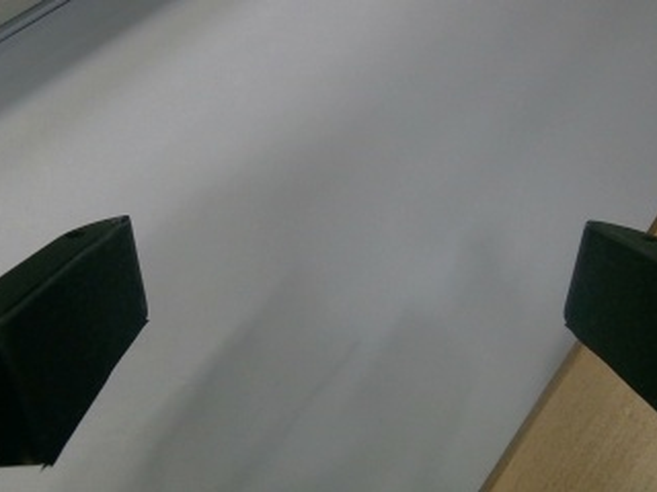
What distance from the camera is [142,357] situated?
0.126 meters

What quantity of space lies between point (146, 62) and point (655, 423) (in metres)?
0.219

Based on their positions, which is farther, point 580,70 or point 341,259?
point 580,70

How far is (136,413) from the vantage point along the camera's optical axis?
0.389ft

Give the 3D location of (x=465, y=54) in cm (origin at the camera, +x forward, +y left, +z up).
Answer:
(17.8, -5.5, 7.7)

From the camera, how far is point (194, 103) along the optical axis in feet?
0.563

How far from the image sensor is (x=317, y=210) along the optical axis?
0.482 feet

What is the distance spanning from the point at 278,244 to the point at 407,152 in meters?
0.056

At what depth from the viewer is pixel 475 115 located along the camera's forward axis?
0.163 meters

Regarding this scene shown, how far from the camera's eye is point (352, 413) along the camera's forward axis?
0.116 metres

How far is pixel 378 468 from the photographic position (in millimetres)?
110

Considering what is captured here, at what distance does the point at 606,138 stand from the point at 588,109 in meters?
0.014

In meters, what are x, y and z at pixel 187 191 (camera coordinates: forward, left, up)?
(0.153, 0.048, 0.019)

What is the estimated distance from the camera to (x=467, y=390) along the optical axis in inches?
4.65

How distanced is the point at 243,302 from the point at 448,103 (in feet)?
0.343

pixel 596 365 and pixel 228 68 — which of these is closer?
pixel 596 365

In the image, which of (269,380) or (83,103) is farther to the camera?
(83,103)
